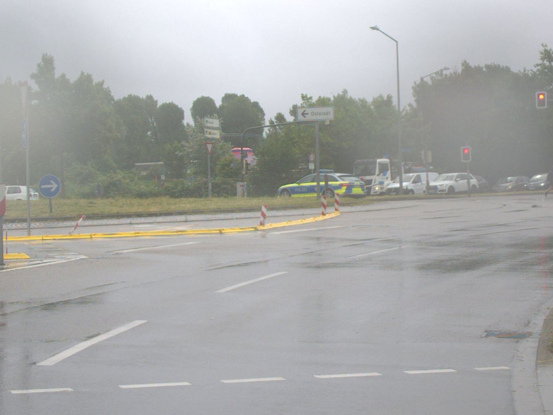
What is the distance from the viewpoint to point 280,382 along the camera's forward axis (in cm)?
970

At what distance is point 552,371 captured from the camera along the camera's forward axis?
10.6 metres

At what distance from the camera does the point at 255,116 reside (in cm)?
4593

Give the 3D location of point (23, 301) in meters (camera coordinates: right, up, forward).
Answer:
(-3.89, -1.43, 20.85)

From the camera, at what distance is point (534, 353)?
1133cm

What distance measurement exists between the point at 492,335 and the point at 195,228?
18763 mm

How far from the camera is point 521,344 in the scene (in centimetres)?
1203

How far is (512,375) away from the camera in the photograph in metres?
10.2

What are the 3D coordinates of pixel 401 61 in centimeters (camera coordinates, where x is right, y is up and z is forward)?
(411, 478, 4512)

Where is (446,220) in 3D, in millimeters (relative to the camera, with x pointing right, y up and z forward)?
(4104, -308, 33029)

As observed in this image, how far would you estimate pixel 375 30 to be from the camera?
149 ft

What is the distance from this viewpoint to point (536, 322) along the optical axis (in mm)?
13259

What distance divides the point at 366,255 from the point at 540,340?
3334 cm

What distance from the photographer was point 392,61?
45.1m

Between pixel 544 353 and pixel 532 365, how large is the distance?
694mm
